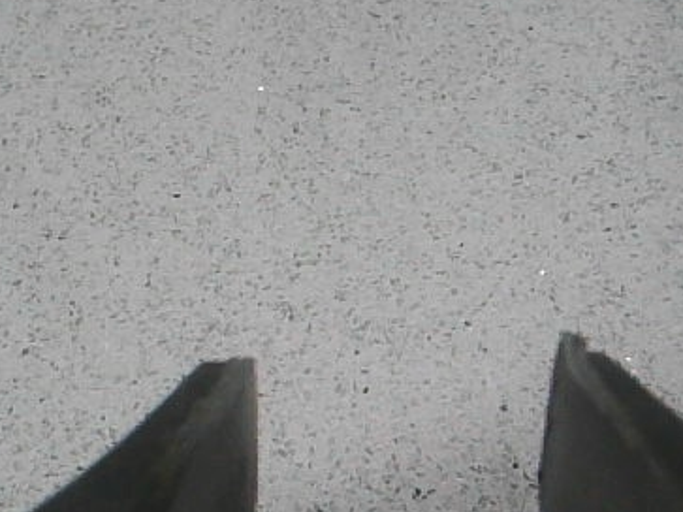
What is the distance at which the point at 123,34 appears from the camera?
42.2 cm

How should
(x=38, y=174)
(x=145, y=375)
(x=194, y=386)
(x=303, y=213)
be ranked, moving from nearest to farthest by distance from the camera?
(x=194, y=386) → (x=145, y=375) → (x=303, y=213) → (x=38, y=174)

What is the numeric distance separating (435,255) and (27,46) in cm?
21.6

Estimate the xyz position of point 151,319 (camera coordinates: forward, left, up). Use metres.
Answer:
(0.351, 0.071, -0.023)

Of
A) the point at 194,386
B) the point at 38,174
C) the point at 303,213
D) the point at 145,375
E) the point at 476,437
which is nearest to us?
the point at 194,386

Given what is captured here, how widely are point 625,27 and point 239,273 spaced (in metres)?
0.20

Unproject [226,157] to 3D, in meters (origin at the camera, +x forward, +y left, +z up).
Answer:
(0.382, 0.047, 0.041)

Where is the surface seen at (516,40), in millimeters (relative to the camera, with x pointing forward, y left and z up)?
(393, -76, 94)

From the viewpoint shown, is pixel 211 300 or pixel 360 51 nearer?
pixel 211 300

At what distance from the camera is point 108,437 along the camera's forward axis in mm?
331

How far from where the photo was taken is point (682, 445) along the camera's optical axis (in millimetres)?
92

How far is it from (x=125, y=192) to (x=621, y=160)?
0.20 metres

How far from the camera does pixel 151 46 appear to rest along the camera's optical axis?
0.42 meters

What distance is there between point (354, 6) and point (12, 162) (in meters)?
0.16

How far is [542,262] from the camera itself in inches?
13.45

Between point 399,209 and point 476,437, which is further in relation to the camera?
point 399,209

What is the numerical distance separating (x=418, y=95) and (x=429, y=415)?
0.456 feet

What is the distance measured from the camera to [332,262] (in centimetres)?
35.3

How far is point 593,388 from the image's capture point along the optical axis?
0.349ft

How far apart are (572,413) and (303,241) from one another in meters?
0.25

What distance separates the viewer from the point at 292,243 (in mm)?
359

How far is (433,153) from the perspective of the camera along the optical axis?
1.216 feet

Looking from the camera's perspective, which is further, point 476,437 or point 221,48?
point 221,48
